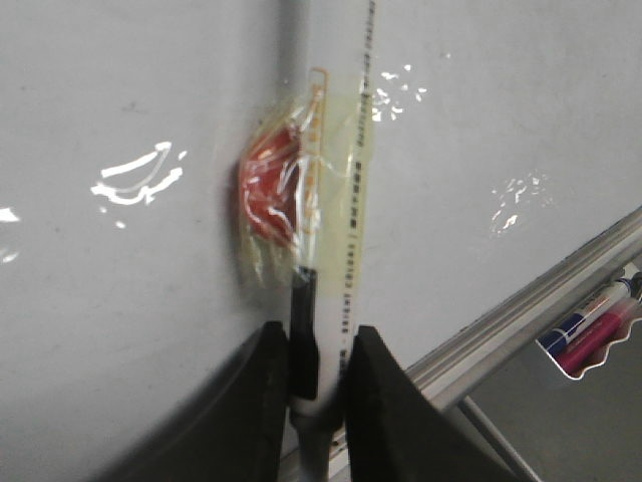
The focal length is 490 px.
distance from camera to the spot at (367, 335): 10.6 centimetres.
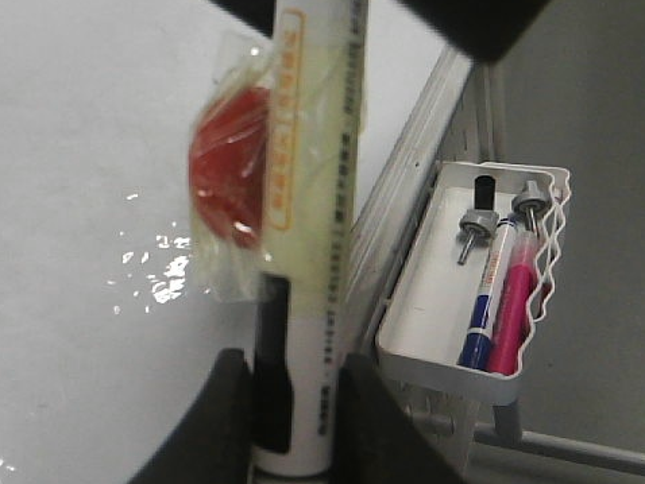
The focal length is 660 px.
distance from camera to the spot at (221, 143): 10.8 centimetres.
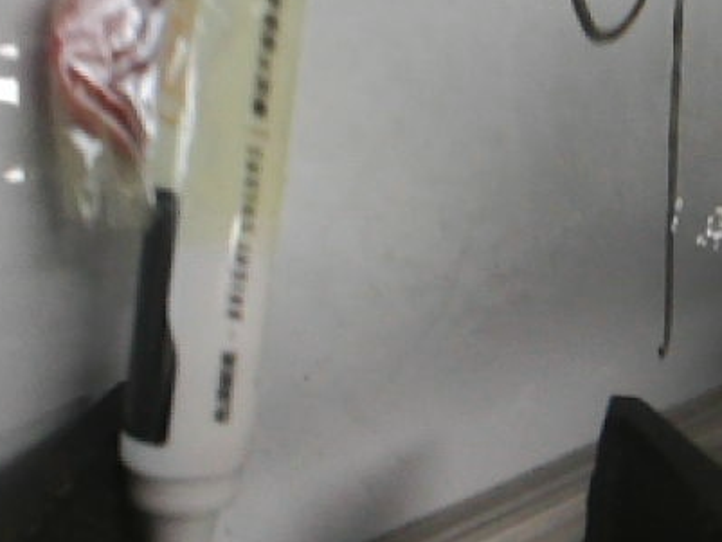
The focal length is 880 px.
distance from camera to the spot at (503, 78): 15.2 centimetres.
